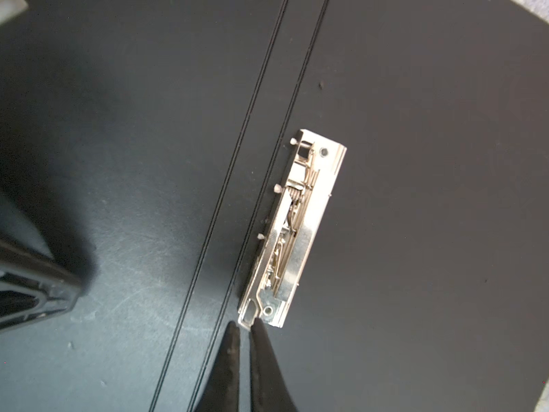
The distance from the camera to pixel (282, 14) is 11.8cm.
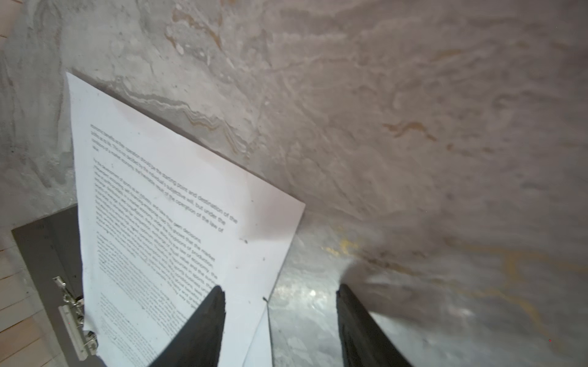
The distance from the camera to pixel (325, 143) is 8.4cm.
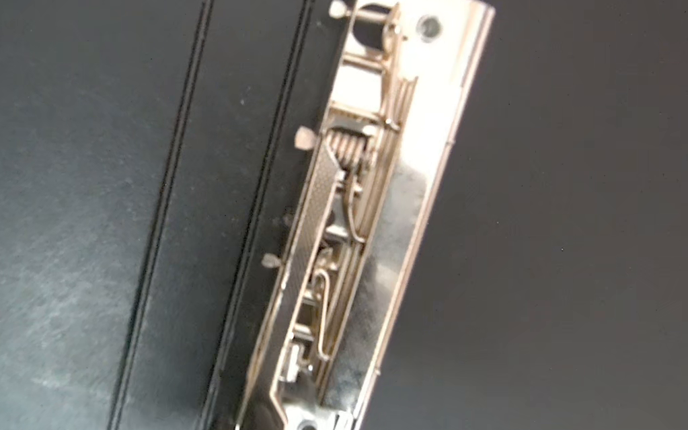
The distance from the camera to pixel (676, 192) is 11.8cm.
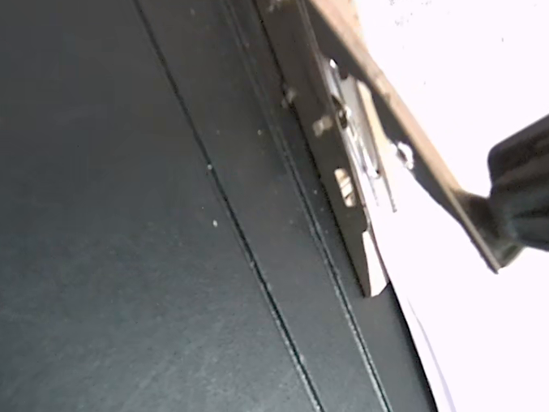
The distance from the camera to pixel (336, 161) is 12.6cm.
